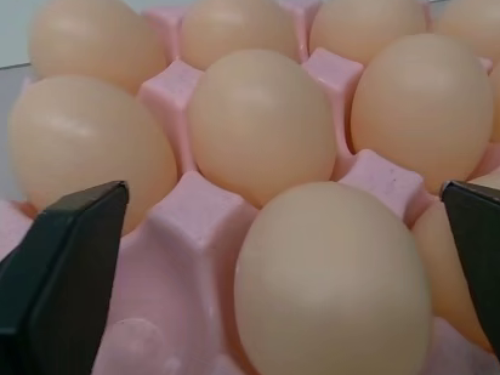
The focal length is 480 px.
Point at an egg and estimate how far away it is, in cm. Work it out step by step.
Pixel: (331, 297)
Endpoints: (234, 298), (430, 298)
Apparent size = 430 - 234 = 196 px
Physical size ≈ 3.7 cm
Depth = focal length · physical size / apparent size = 480 · 3.7 / 196 = 9.1 cm
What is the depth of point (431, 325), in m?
0.092
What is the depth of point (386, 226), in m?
0.096
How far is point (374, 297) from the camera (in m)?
0.084
